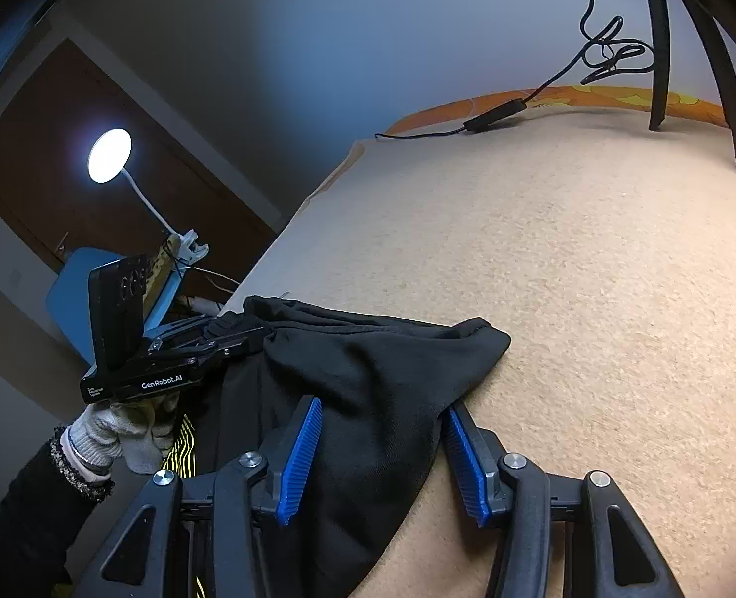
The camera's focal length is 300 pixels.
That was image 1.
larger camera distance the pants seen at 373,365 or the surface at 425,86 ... The surface at 425,86
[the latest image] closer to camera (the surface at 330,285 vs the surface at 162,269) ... The surface at 330,285
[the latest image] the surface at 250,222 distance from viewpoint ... 58 in
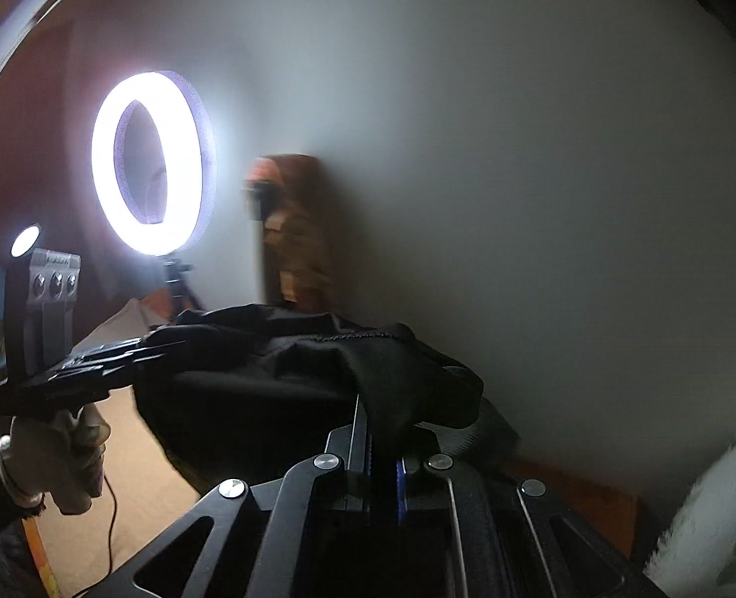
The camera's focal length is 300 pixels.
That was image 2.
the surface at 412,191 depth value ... 11 in
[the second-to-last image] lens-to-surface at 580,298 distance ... 5 in
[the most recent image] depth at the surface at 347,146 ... 12 in
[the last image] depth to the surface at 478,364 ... 13 in
